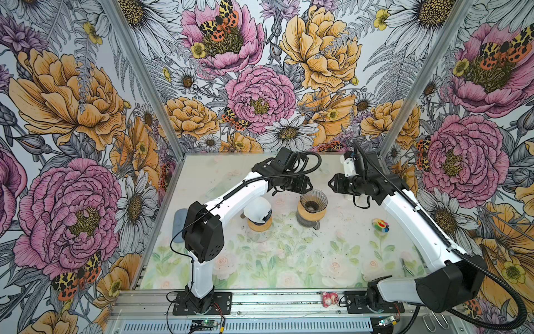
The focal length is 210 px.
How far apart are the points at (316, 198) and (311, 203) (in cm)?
3.6
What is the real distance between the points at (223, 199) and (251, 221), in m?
0.26
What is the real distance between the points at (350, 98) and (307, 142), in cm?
32.0
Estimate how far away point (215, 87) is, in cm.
97.6
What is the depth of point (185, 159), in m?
1.22
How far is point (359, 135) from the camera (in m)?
1.19
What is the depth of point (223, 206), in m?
0.51
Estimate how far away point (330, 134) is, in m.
1.18
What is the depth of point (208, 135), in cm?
118.1
